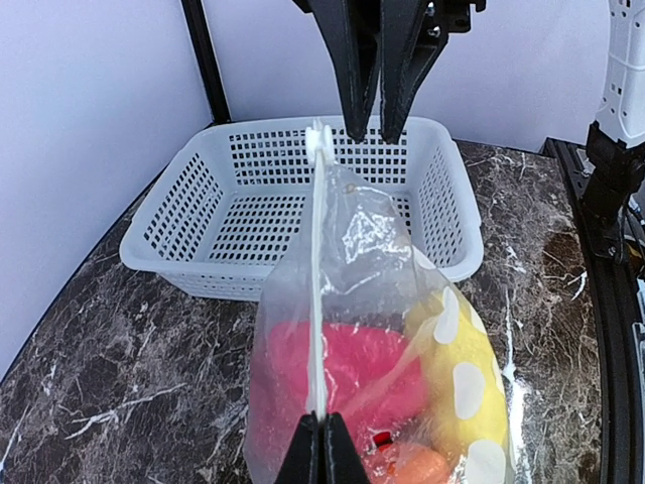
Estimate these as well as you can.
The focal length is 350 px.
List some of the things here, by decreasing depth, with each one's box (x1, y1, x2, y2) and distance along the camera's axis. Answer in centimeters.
- white plastic basket: [120, 116, 483, 300], 49.6 cm
- yellow polka dot cloth: [405, 285, 509, 484], 13.8 cm

